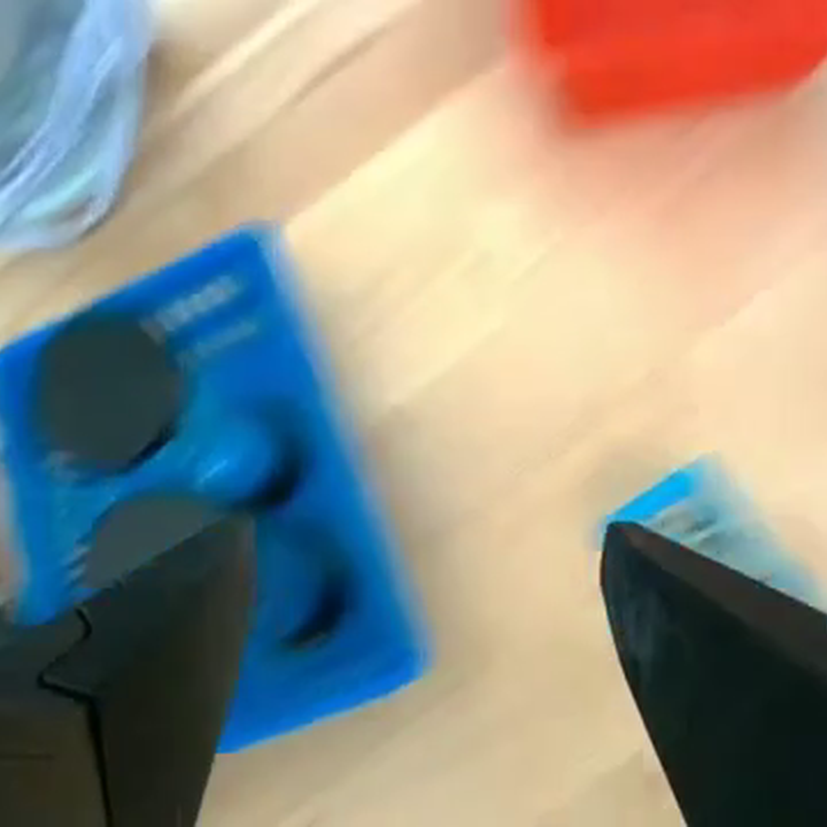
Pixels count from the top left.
how much left or right till im lined up with the blue tray located at (240, 345)
(Unit: centimetres)
=> left: 5.0
Tell me the distance between the camera and the blue tray located at (240, 345). (Unit: centimetres) Digits only.
=> 25.2
